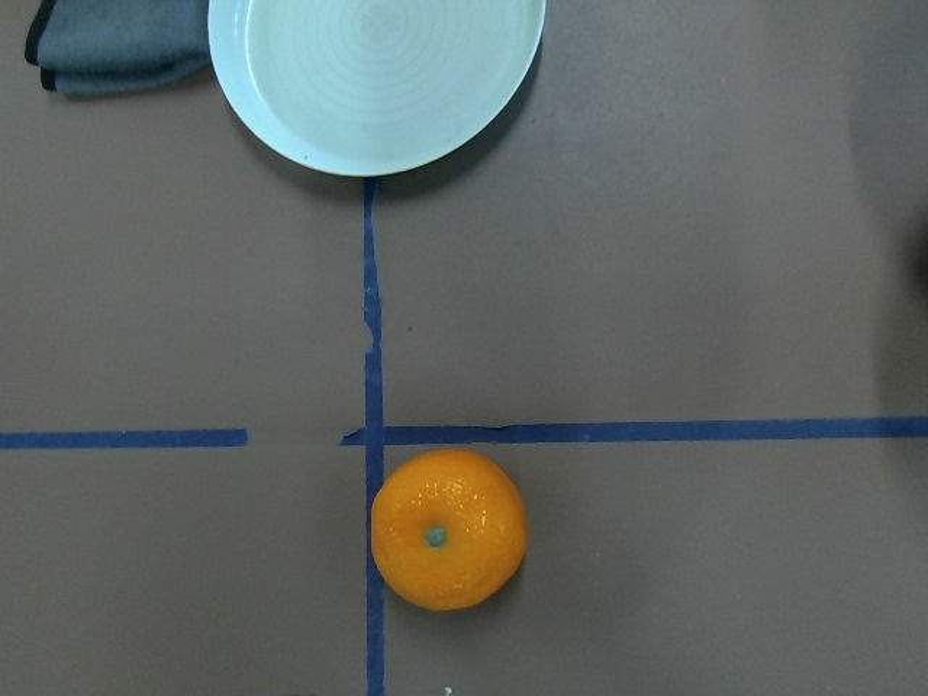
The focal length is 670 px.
Query: What's the camera's distance to the mint-green plate, in millimetres? Return JSON.
Result: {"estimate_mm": 373}
Query: Tell me the distance between the camera and the orange. Measure in millimetres. Return JSON.
Result: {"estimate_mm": 300}
Query: What's the grasp width for the orange, in millimetres? Return JSON.
Result: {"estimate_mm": 72}
